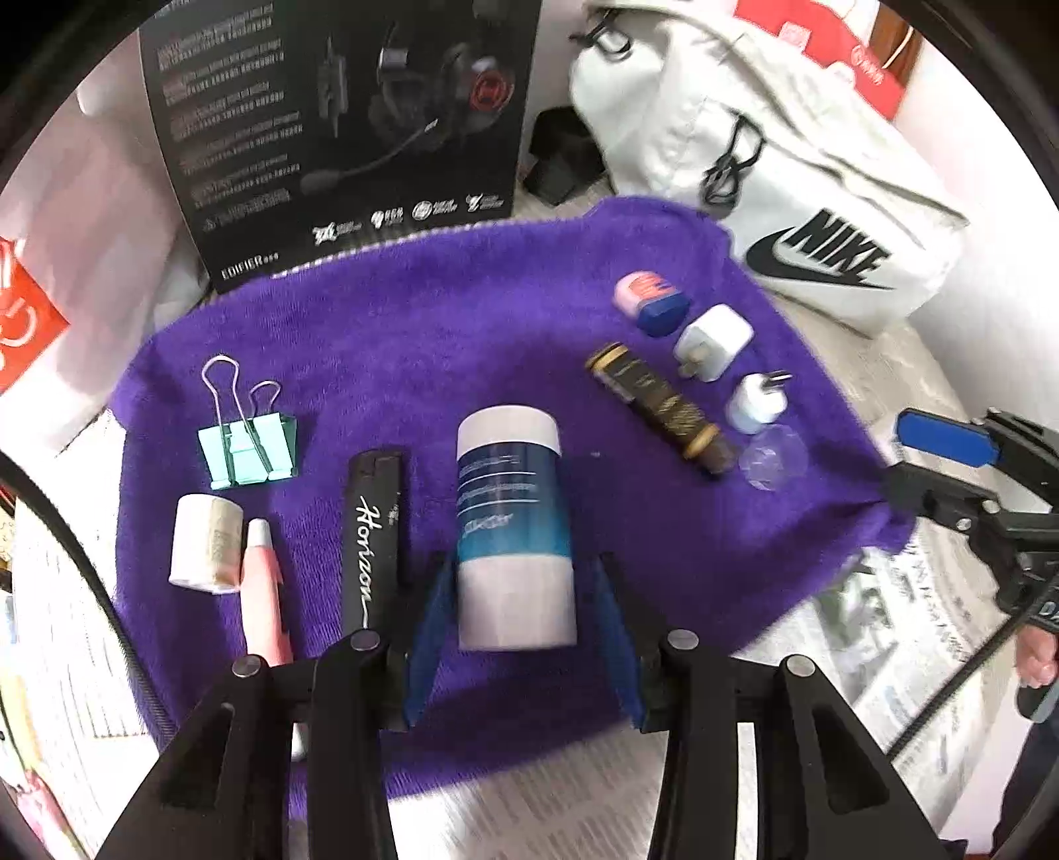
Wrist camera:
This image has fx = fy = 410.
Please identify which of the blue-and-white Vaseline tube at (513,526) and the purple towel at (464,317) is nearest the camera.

The closer one is the blue-and-white Vaseline tube.

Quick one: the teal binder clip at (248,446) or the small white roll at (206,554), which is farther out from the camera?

The teal binder clip.

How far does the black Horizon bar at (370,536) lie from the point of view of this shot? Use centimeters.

The depth is 12.9 centimeters.

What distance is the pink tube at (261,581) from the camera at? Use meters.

It's 0.116 meters away.

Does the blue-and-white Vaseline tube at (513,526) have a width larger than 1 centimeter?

Yes

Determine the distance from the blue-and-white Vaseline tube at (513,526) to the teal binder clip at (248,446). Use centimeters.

11.2 centimeters

